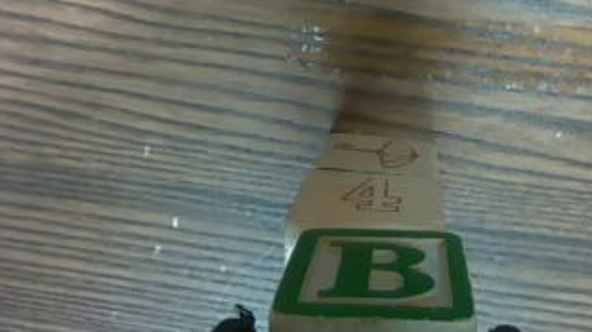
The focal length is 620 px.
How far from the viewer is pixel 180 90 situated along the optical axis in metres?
0.178

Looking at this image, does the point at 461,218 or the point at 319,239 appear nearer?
the point at 319,239

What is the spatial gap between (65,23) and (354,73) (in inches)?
3.14

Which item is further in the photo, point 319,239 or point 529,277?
point 529,277

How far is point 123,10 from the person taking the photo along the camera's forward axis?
17.3 cm

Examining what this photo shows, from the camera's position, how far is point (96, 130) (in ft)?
0.609

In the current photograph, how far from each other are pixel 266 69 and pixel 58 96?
0.060m

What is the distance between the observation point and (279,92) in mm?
173

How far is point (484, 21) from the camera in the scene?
15.7cm

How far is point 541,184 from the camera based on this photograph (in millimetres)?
168

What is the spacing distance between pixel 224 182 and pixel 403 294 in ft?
0.320

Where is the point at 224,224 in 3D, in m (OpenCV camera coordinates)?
(-0.020, 0.017, 0.188)

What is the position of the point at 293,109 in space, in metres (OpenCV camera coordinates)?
(0.000, -0.016, 0.174)

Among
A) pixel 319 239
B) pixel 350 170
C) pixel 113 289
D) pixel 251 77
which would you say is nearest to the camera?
pixel 319 239

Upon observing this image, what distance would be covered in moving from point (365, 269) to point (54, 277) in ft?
0.436

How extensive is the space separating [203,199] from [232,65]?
4.1cm

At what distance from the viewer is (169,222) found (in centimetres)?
19.1

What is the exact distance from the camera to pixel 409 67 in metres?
0.164

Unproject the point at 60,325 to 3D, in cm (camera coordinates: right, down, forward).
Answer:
(-7.2, 4.9, 20.9)

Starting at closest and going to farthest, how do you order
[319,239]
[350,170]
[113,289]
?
[319,239]
[350,170]
[113,289]

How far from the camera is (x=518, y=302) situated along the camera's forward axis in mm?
181

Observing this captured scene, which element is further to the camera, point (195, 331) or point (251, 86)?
point (195, 331)

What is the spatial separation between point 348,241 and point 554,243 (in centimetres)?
9.0
